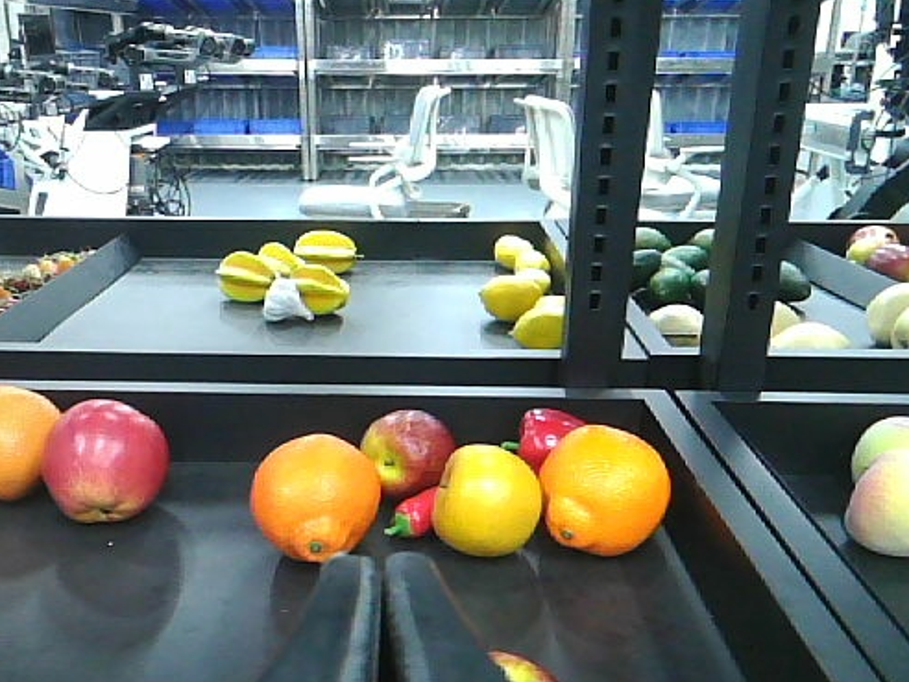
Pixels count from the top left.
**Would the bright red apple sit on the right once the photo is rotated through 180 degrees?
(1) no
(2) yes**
(2) yes

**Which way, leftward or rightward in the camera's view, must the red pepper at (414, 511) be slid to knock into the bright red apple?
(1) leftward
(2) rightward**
(1) leftward

